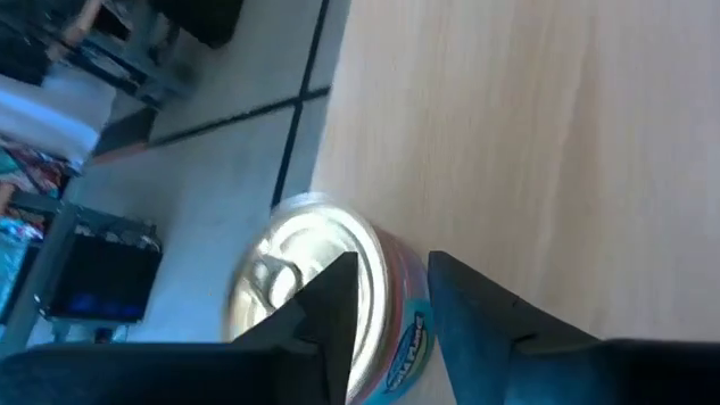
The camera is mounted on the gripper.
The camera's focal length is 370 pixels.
which of the spot at pixel (220, 166) and the spot at pixel (357, 24) does the camera see from farther away -> The spot at pixel (220, 166).
What's the depth of the spot at pixel (56, 196) in this frame? Roughly is fine. Say it as you would aloud. -> Four hundred one centimetres.
Can you measure the spot at pixel (582, 65) to the spot at pixel (164, 251)? Roughly is fine. Say it as you would aloud. -> Two hundred seventy centimetres.
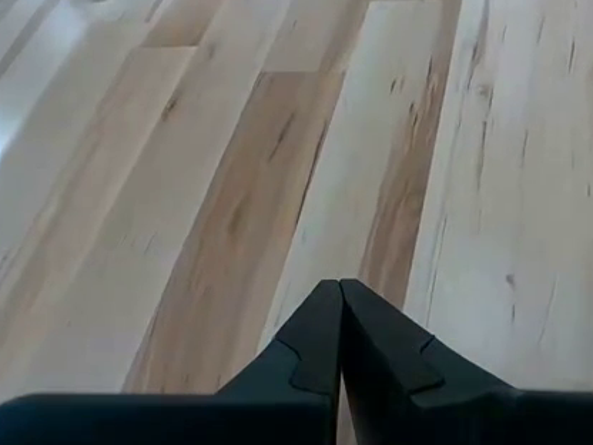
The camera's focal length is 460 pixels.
which of the spot at pixel (9, 89) and the spot at pixel (412, 190) does the camera see from farther away -> The spot at pixel (9, 89).
What's the depth of the spot at pixel (488, 210) in this frame? Roughly is fine. Say it as you would aloud. -> Sixteen centimetres.
Can you measure the spot at pixel (204, 236) to the spot at pixel (9, 89)? Roughly is fine. Say it as you would aloud. -> Nineteen centimetres.
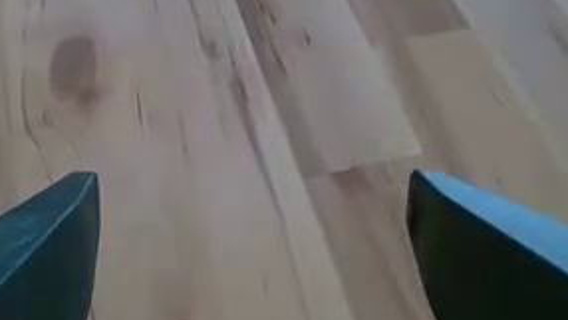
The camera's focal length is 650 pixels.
which of the spot at pixel (163, 195) and the spot at pixel (382, 56) does the camera see from farther away -> The spot at pixel (382, 56).
What's the depth of the spot at pixel (286, 80) in this frame? Roughly is fine. Say it as you would aloud. -> Twenty-three centimetres.
Can you measure the spot at pixel (122, 223) to the spot at pixel (382, 56)? Roughly is fine. Say it as you would aloud. -> Twelve centimetres.
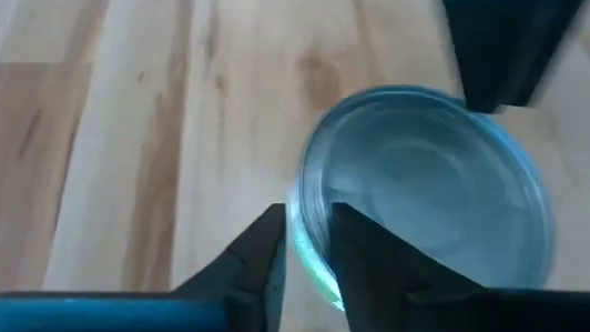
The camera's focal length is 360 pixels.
which of the spot at pixel (377, 258) and the spot at pixel (533, 185) does the camera see from farther away -> The spot at pixel (533, 185).
What's the depth of the spot at pixel (377, 68) in this frame? Roughly is fine. Say it as you would aloud. -> Eighteen centimetres.
Can you measure the spot at pixel (377, 68) to the spot at pixel (533, 185)? Roughly is fine. Say it as you would aloud. -> Nine centimetres.
